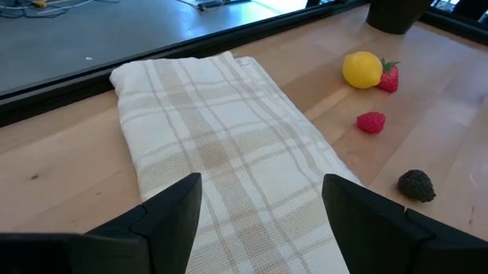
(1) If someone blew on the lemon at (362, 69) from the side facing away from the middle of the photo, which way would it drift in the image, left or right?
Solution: left
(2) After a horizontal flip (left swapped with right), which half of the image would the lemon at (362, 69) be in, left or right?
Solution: left
